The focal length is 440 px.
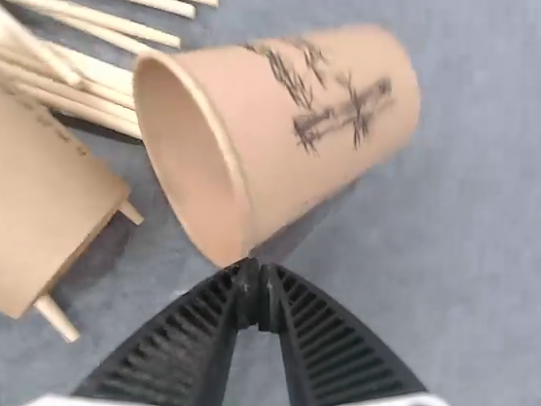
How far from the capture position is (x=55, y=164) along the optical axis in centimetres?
12.6

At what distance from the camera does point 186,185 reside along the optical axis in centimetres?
18.0

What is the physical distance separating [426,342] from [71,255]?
14.8 cm

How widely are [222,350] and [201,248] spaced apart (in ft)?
0.253

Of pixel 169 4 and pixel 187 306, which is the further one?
pixel 169 4

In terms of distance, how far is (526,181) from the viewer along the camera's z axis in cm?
22.7

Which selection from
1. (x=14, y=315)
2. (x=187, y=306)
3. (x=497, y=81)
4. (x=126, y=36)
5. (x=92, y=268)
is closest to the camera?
(x=187, y=306)

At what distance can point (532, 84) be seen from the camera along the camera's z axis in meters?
0.244

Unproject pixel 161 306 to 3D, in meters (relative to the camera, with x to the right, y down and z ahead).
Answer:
(-0.043, 0.040, 0.175)

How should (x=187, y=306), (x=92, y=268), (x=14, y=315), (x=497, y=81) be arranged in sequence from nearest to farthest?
1. (x=187, y=306)
2. (x=14, y=315)
3. (x=92, y=268)
4. (x=497, y=81)

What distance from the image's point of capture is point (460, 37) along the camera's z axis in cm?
24.2

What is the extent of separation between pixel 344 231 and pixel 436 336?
61 millimetres

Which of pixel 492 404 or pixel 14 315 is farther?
pixel 492 404

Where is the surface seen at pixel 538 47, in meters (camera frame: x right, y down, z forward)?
(0.155, -0.090, 0.251)

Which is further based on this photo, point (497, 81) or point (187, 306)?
point (497, 81)

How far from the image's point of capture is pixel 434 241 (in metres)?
0.207

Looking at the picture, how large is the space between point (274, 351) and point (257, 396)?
0.018 m

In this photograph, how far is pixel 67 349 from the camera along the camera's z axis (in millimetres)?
165

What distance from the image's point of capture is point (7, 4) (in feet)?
0.631

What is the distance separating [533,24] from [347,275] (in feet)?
0.630

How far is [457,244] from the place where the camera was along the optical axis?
210 mm

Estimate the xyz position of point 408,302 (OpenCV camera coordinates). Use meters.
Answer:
(0.061, 0.044, 0.197)

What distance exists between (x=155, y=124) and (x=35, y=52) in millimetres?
60
